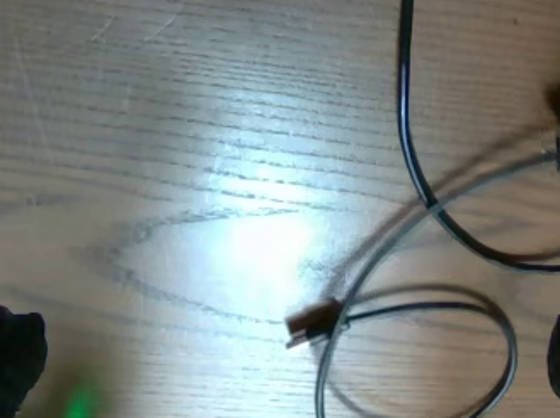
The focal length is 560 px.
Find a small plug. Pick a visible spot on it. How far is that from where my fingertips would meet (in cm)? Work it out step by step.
Where the fingertips would meet: at (294, 340), depth ~ 9.5 cm
Small plug: at (308, 323), depth ~ 29.9 cm
Ahead = object depth - fingertip depth = 29.9 - 9.5 = 20.4 cm
Right of the fingertips ~ 0.6 cm
Down from the fingertips ~ 6.3 cm
Straight-line distance = sqrt(ahead**2 + right**2 + down**2) = sqrt(20.4**2 + 0.6**2 + 6.3**2) = 21.4 cm
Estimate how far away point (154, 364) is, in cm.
30.5
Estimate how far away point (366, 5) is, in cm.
22.1
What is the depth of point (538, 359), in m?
0.325
